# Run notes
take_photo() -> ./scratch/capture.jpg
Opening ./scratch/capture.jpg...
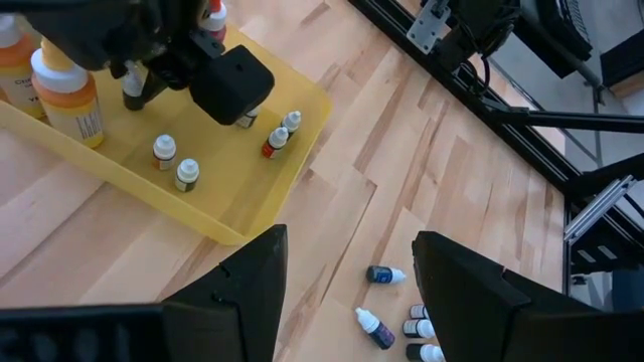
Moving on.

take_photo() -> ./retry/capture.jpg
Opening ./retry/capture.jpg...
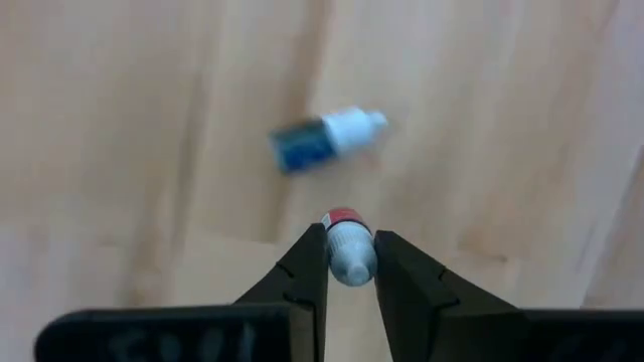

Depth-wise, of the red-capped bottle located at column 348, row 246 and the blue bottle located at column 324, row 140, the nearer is the red-capped bottle.
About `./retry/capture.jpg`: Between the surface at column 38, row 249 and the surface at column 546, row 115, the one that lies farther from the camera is the surface at column 546, row 115.
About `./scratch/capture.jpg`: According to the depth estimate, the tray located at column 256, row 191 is 34 cm from the camera.
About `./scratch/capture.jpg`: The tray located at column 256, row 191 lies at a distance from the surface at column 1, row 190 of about 20 cm.
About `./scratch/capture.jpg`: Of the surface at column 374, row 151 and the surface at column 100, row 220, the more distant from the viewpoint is the surface at column 374, row 151.
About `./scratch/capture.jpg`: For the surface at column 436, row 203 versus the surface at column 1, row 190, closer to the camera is the surface at column 1, row 190.
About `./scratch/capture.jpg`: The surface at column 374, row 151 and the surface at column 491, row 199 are 23 cm apart.
